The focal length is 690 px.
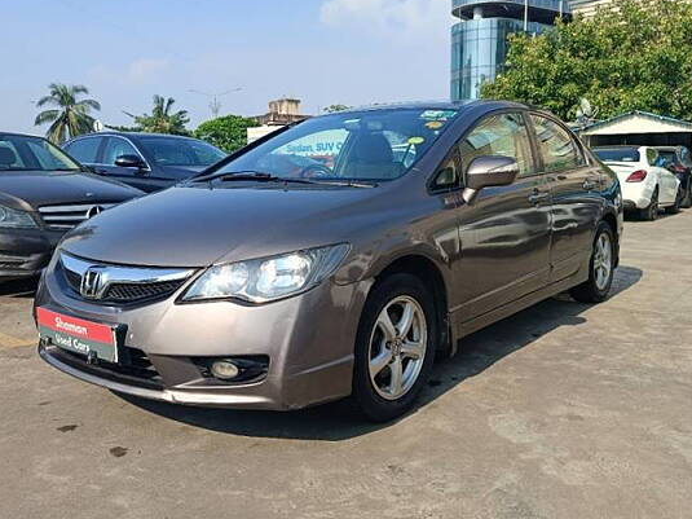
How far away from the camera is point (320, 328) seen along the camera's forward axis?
2.80 metres

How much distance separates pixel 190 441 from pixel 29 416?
3.00 feet

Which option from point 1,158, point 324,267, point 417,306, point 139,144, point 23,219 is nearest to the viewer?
point 324,267

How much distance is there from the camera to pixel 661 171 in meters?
13.6

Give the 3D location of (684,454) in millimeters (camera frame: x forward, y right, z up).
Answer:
(2936, 1432, -825)

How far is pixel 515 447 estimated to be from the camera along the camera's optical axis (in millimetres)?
3011

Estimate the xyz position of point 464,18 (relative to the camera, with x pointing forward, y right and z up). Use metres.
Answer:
(66.11, 11.40, 23.04)

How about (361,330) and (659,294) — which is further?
(659,294)

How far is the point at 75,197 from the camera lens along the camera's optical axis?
583 centimetres

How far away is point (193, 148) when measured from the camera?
9.17 m

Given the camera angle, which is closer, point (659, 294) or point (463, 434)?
point (463, 434)

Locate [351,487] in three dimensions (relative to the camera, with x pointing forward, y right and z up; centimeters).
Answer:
(267, 2, -87)

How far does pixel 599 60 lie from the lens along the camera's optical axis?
24578 millimetres

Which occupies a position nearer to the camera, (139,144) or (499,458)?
(499,458)

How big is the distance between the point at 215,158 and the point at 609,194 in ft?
17.5

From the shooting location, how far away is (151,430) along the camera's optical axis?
321 centimetres

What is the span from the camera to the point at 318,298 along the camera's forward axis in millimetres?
2784

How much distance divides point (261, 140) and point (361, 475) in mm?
2554

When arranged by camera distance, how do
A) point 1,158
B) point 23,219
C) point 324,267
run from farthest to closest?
point 1,158 → point 23,219 → point 324,267

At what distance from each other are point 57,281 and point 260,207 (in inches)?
41.6

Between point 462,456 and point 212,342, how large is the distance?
3.76ft

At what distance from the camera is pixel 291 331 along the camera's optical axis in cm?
274

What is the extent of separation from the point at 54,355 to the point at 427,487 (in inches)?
73.4
